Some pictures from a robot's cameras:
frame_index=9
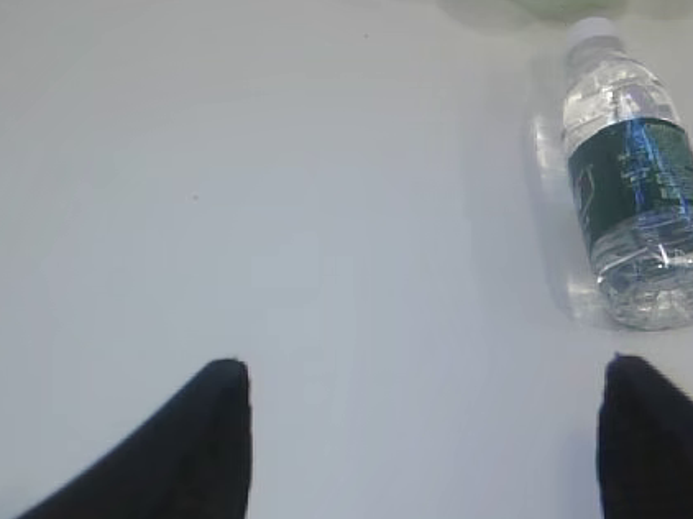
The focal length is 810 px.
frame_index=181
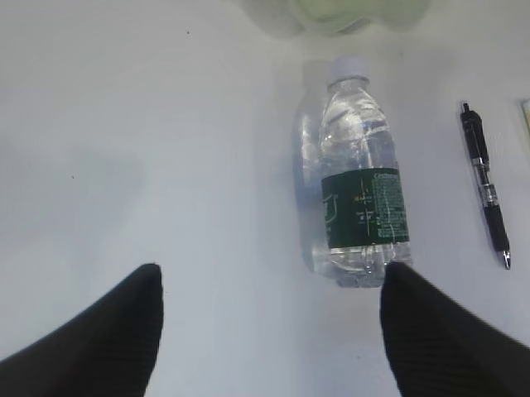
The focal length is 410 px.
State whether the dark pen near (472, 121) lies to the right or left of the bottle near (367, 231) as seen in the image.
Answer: right
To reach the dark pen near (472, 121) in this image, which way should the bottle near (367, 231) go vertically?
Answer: up
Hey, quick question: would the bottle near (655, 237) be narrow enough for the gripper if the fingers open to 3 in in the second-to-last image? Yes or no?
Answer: Yes
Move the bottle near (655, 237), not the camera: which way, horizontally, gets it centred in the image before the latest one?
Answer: left
